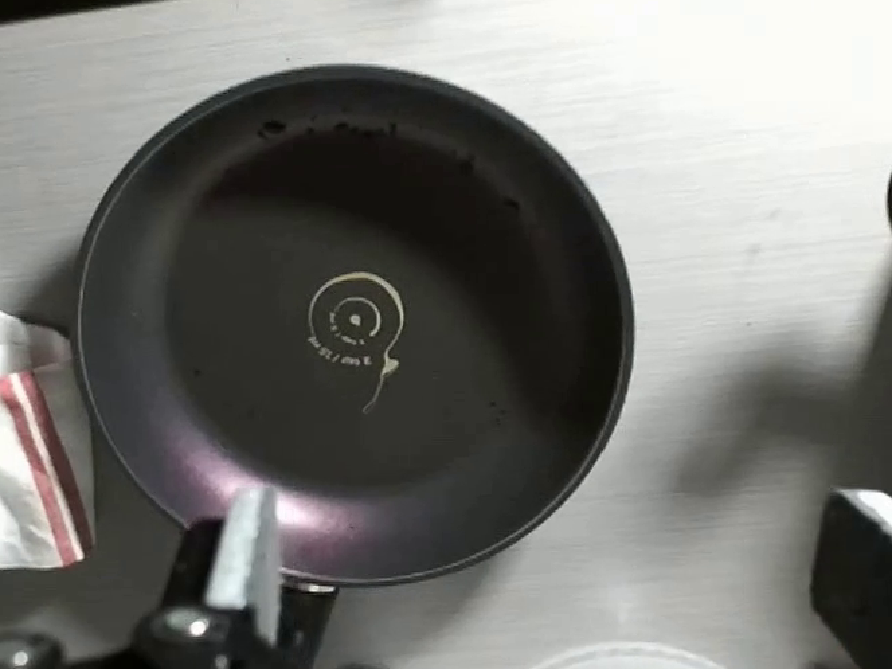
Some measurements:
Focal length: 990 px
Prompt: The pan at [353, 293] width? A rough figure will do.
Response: Roughly 30 cm.

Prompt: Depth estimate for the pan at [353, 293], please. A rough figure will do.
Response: The camera is 58 cm from the pan at [353, 293].

